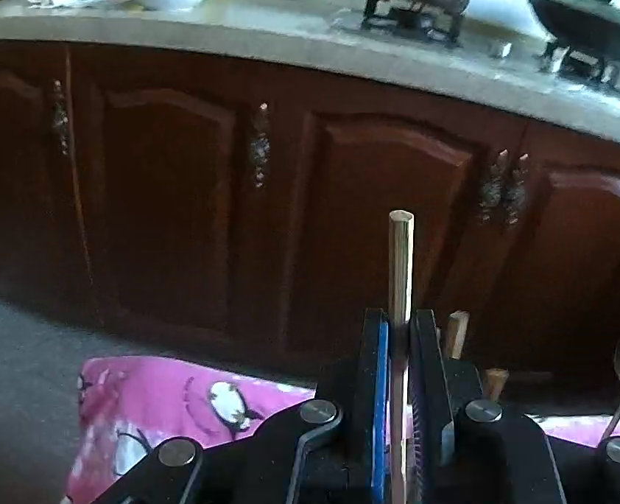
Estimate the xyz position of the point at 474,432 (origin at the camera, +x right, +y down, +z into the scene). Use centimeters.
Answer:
(2.9, 3.4, 7.5)

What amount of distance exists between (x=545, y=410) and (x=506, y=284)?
1.453ft

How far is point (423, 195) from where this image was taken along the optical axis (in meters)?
0.74

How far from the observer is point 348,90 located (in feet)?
2.14

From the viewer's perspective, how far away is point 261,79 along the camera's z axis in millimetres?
659

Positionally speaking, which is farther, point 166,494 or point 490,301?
point 490,301

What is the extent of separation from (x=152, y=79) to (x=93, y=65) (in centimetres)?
12.1

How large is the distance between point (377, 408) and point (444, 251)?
2.481ft

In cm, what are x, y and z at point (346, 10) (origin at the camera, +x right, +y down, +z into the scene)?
(6.5, -53.9, 91.6)

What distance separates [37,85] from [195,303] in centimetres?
54.8

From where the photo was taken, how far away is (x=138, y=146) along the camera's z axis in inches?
29.65

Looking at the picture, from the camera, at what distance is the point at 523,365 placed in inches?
37.82

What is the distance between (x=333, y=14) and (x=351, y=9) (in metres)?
0.13

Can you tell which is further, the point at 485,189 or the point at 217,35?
the point at 485,189

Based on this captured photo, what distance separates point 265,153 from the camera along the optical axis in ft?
2.40

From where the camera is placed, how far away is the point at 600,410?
38.87 inches

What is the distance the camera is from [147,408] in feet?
1.24

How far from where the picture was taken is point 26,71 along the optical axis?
685 millimetres

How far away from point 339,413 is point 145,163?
0.78m

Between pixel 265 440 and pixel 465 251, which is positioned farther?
pixel 465 251

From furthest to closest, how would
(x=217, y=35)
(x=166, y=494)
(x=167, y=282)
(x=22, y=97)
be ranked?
(x=167, y=282) > (x=22, y=97) > (x=217, y=35) > (x=166, y=494)

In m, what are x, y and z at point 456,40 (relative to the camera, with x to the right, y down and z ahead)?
(0.278, -0.416, 0.790)

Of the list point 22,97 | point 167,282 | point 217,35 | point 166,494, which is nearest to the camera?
point 166,494
